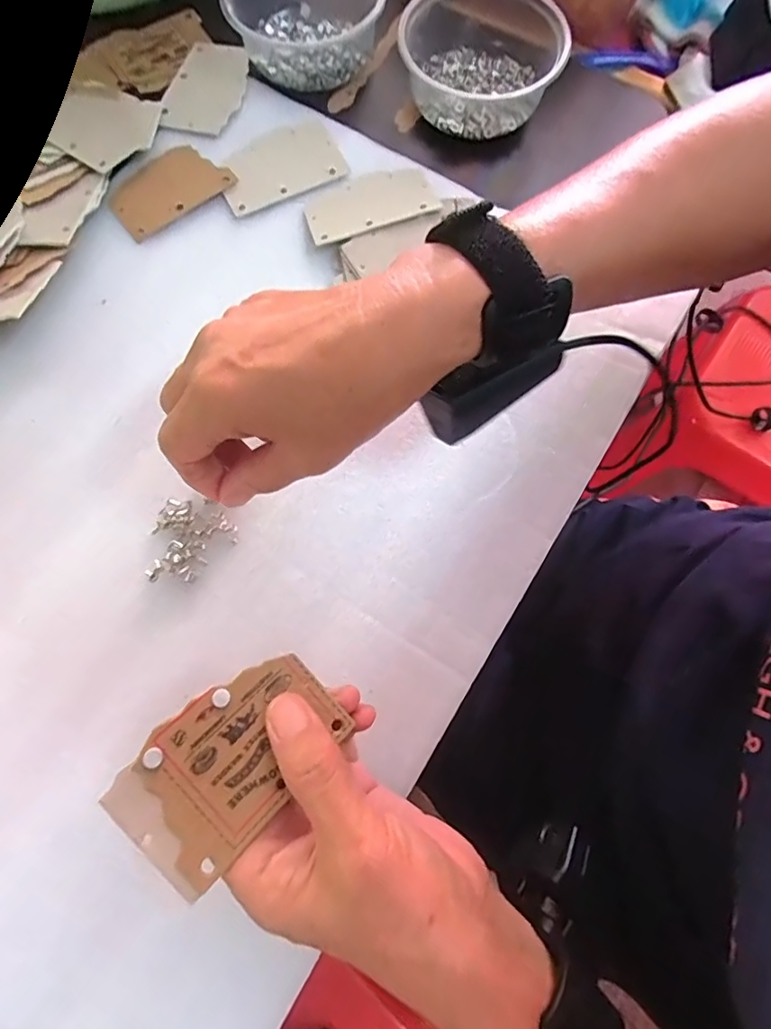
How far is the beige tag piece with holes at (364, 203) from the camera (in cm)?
34.7
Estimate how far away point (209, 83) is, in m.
0.38
